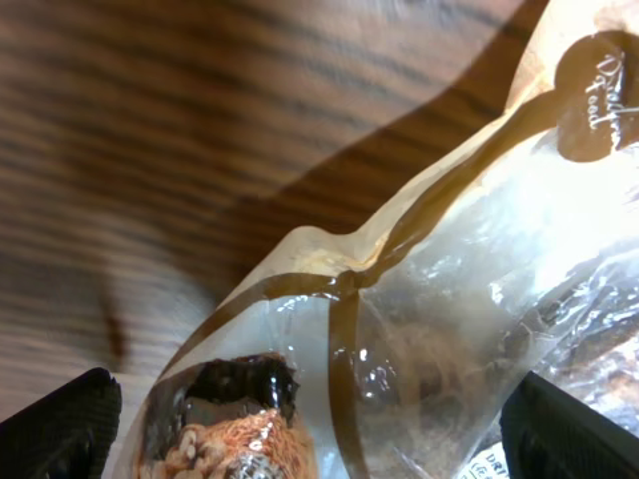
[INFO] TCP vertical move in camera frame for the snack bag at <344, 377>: Up
